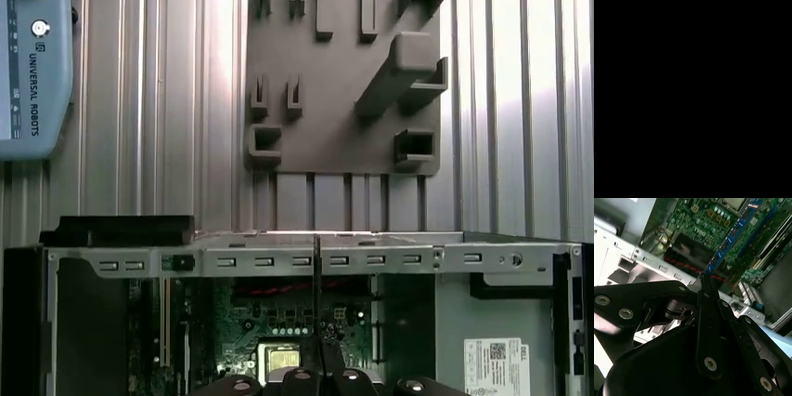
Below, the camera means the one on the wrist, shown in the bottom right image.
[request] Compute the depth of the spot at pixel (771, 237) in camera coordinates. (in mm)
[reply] Around 264 millimeters.
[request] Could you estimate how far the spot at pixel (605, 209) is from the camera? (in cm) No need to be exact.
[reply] Looks like 19 centimeters.
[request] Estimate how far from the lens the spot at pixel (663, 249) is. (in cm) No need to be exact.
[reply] It's 27 centimeters away.
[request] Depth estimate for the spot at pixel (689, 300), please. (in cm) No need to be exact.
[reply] 12 centimeters or so.
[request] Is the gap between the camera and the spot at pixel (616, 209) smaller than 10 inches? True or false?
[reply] True.
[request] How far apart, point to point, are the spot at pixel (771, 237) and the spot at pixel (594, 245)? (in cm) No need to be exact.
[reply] Roughly 37 centimeters.
